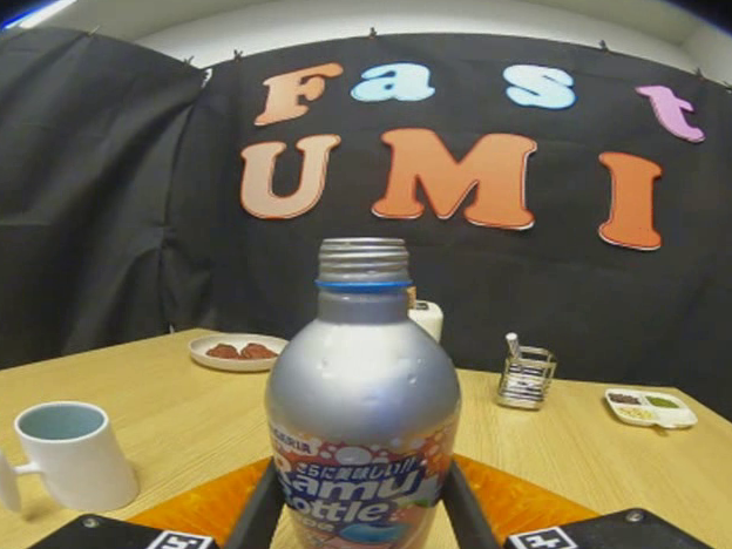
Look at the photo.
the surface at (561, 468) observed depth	31.3 centimetres.
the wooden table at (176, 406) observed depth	39.8 centimetres.
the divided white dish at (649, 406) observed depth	47.1 centimetres.
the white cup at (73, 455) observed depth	15.3 centimetres.
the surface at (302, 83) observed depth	85.5 centimetres.
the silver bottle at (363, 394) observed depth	9.5 centimetres.
